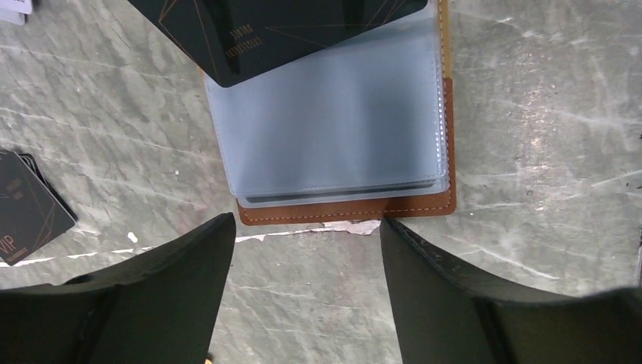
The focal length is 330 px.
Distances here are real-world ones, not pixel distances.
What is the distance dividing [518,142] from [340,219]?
0.270 ft

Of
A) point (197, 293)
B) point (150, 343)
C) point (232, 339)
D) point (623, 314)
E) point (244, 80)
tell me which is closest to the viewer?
point (623, 314)

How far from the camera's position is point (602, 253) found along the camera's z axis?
0.463ft

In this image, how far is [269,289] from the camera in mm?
191

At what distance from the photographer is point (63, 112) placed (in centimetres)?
17.3

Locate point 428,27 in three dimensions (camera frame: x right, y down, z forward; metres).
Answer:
(0.038, -0.055, 0.115)

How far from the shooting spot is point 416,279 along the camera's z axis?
9.5cm

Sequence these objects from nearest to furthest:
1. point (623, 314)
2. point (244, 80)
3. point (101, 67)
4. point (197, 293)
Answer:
point (623, 314), point (197, 293), point (244, 80), point (101, 67)

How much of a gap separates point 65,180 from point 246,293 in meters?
0.127

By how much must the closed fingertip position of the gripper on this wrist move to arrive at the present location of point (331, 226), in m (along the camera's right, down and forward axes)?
(0.012, 0.004, 0.015)

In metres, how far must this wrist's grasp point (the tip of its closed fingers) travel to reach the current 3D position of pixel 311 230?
0.020

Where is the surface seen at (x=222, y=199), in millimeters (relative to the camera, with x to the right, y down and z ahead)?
(-51, 8, 172)

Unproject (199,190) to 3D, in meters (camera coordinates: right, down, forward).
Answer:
(-0.064, 0.004, 0.173)

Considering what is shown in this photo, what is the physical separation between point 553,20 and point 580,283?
11.6cm

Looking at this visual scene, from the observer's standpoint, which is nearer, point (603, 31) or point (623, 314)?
point (623, 314)

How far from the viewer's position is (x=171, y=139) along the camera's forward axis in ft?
0.540

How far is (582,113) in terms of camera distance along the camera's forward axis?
122 millimetres

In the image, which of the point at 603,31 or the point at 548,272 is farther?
the point at 548,272

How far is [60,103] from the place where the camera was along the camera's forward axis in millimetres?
171

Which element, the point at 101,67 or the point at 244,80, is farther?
the point at 101,67

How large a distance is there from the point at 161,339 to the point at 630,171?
0.566 ft

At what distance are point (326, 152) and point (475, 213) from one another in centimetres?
7.3

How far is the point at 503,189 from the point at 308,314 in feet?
0.410

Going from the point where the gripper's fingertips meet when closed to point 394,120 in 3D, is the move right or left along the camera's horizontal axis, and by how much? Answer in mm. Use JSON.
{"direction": "right", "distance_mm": 35}

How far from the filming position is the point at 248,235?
0.178 meters

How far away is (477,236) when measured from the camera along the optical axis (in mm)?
150

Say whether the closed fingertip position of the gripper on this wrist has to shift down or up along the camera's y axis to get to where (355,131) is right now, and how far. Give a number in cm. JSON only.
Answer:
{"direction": "up", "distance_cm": 3.8}
